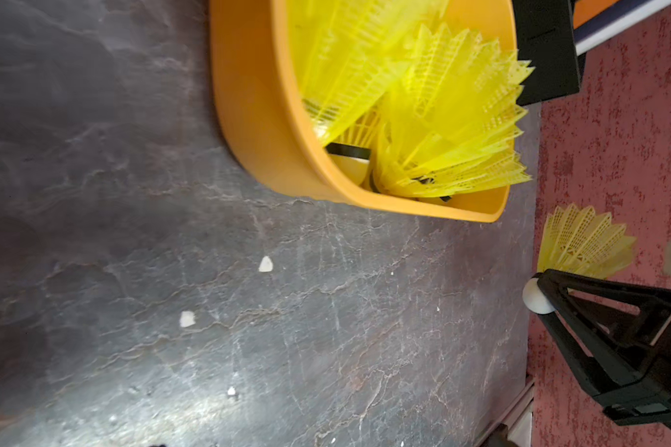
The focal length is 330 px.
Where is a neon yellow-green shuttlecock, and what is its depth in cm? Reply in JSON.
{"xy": [586, 245], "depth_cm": 24.8}
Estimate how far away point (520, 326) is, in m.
0.577
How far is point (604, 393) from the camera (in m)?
0.228
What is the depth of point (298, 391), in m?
0.203
